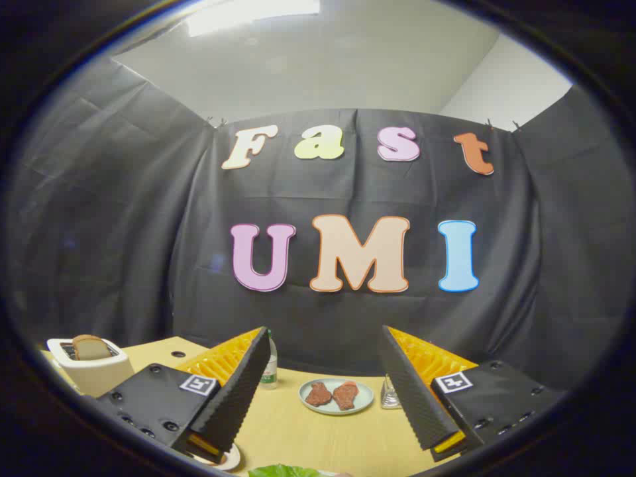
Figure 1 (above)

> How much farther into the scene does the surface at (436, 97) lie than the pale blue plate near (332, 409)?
115.9 cm
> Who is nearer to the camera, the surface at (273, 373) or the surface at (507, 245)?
The surface at (273, 373)
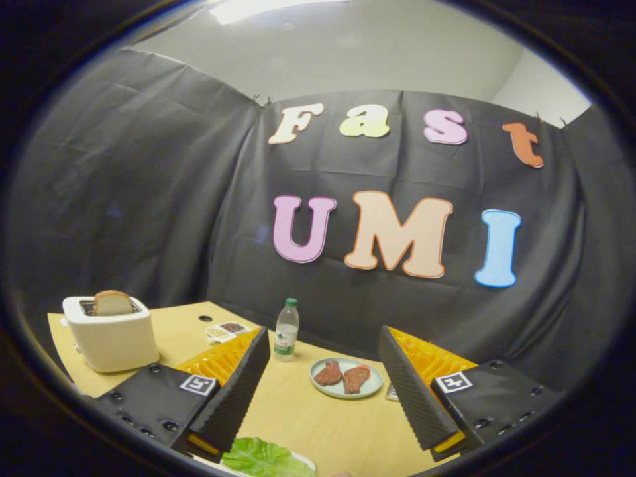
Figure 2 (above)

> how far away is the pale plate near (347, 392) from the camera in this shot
38.7 cm
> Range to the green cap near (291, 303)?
55.2 cm
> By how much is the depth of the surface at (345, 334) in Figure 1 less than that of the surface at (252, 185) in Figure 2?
31.1 cm
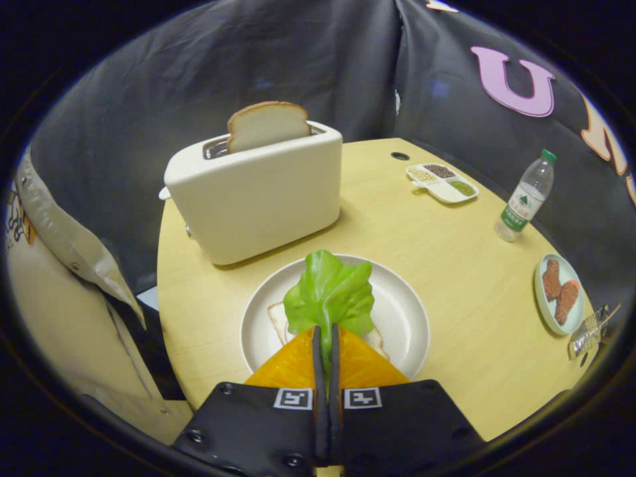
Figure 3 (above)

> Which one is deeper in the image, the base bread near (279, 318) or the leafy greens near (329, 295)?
The base bread
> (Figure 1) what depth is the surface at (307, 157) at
93.2 cm
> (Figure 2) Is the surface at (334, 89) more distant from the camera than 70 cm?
Yep
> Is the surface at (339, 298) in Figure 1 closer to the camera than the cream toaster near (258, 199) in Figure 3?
Nope
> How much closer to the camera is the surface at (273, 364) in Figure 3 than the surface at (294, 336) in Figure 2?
45.3 cm
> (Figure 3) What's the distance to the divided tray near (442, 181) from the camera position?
42.4 cm
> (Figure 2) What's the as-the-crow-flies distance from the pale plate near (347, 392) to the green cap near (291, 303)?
30.6 cm
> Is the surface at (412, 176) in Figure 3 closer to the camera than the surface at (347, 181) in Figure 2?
Yep
